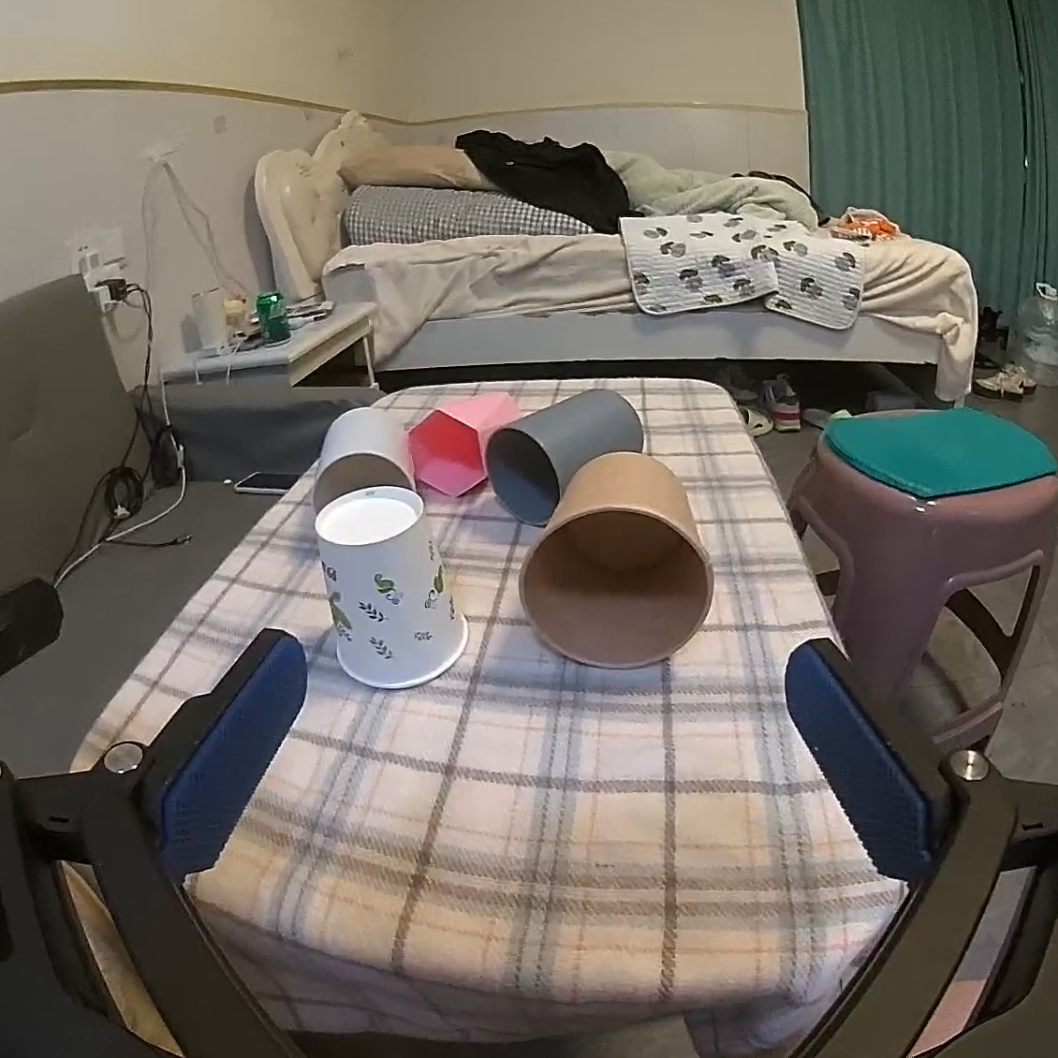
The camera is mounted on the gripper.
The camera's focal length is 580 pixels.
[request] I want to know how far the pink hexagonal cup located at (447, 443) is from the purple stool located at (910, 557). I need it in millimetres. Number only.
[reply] 439
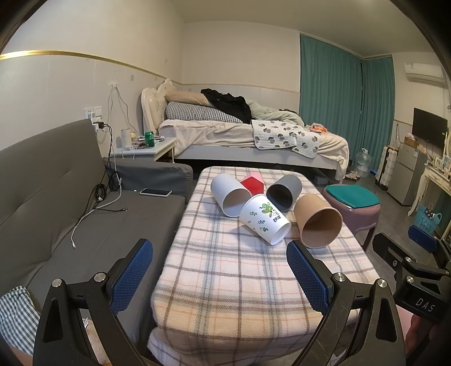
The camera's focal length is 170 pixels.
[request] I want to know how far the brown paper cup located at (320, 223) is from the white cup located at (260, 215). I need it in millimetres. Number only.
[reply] 157
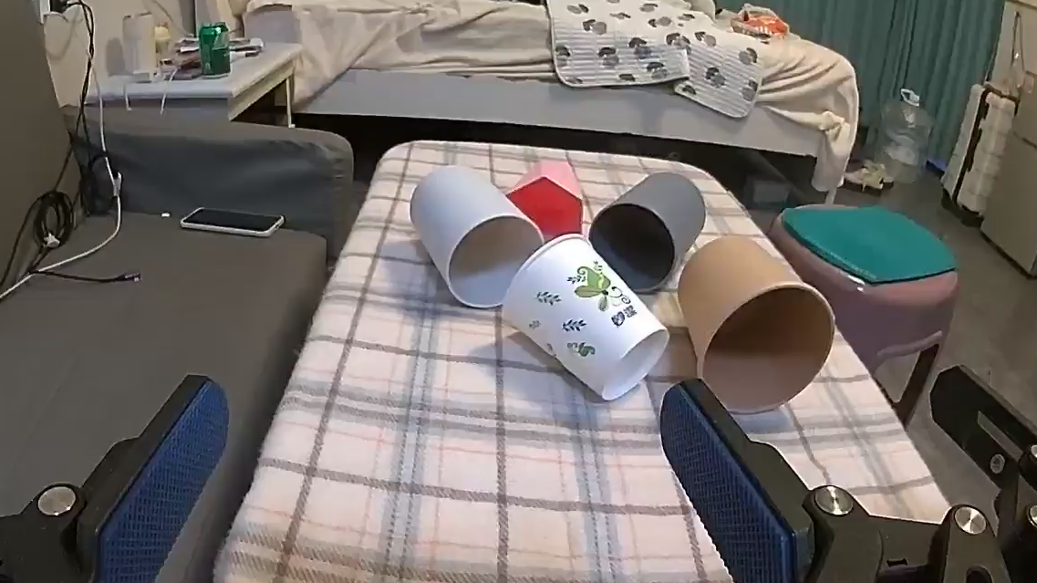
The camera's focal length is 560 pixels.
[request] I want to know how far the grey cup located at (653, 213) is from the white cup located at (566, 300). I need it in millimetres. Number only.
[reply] 120
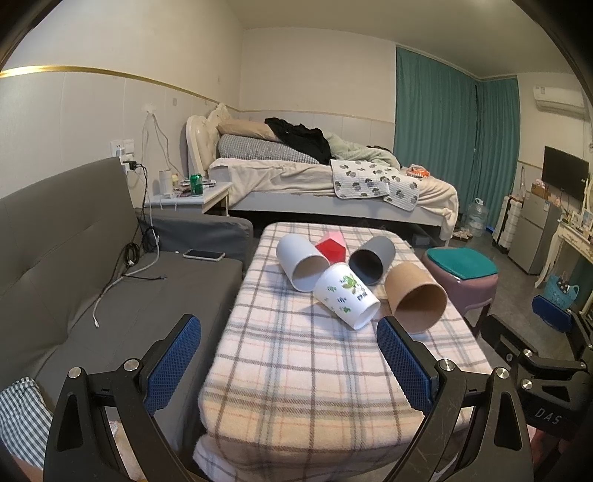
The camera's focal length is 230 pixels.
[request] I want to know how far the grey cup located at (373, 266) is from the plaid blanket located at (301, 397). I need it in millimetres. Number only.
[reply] 309
